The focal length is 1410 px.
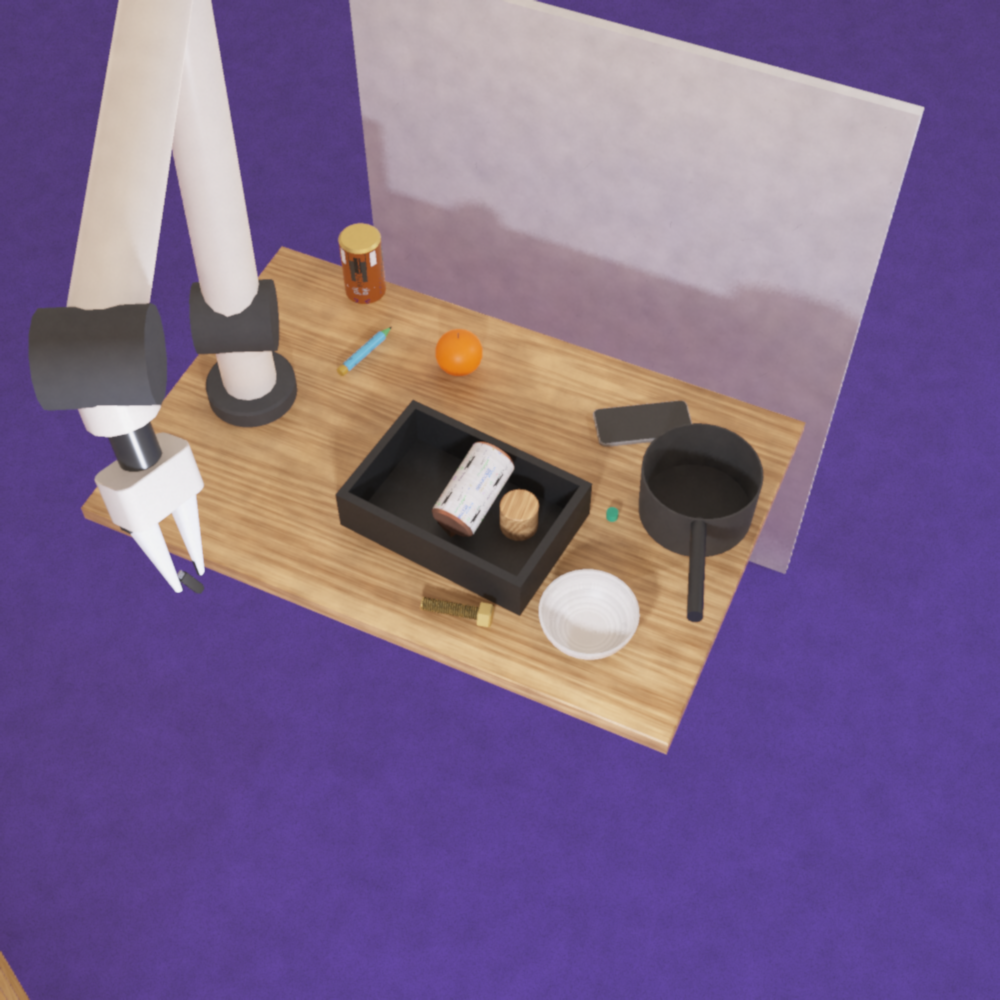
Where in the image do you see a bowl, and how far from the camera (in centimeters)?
(588, 614), 194.3 centimeters

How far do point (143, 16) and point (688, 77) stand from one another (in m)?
0.903

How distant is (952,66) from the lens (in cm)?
398.7

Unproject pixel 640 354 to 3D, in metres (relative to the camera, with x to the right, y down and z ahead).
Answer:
(0.265, -0.275, 2.671)

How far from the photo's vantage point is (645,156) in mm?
2294

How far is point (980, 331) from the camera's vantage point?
340.8 cm

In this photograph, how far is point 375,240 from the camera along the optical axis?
86.56 inches

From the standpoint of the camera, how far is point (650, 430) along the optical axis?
2123mm

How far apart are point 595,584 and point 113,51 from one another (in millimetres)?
913

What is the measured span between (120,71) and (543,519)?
851mm

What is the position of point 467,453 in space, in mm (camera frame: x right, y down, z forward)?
(-48, -68, 2078)

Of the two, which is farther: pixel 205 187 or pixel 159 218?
pixel 205 187

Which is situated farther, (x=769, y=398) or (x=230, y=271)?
(x=769, y=398)

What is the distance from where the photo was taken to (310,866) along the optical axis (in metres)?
2.643

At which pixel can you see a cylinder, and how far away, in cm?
(519, 515), 197.7 cm

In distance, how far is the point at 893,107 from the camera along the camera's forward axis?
2029 mm

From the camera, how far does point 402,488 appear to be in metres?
2.069

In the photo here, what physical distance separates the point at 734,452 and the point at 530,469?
0.295 metres

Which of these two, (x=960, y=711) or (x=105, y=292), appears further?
(x=960, y=711)
